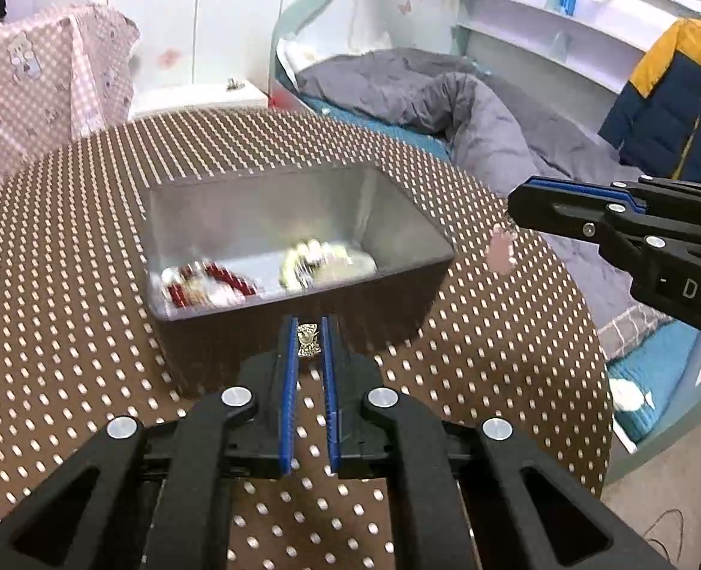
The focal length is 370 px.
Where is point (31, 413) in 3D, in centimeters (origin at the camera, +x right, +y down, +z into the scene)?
(-15.6, 7.3, 12.8)

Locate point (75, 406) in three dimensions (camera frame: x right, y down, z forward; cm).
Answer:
(-13.3, 6.7, 14.1)

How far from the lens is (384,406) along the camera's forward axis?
3.07 inches

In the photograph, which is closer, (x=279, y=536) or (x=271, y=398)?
(x=271, y=398)

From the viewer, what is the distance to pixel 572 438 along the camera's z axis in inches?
7.08

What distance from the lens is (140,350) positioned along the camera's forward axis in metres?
0.174

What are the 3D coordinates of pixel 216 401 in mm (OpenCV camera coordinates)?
(-29, 27, 78)

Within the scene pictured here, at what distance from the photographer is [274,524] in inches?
5.19

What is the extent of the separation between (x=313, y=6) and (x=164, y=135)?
4.780ft

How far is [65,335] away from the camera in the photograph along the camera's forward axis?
16.5cm

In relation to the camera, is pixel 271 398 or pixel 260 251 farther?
pixel 260 251

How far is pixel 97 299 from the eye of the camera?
188mm

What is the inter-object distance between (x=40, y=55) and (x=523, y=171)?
118.9 cm

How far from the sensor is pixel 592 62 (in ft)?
3.866

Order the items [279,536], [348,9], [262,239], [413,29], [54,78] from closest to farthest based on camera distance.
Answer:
[279,536], [262,239], [54,78], [348,9], [413,29]

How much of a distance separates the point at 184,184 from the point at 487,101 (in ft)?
3.176

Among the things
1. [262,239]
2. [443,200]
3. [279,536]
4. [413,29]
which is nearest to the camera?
[279,536]

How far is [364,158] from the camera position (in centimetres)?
37.3

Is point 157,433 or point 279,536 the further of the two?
point 279,536

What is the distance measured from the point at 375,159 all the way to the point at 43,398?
359 millimetres

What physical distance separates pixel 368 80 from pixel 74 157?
4.006ft

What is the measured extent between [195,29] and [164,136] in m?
1.301

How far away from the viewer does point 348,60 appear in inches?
53.22
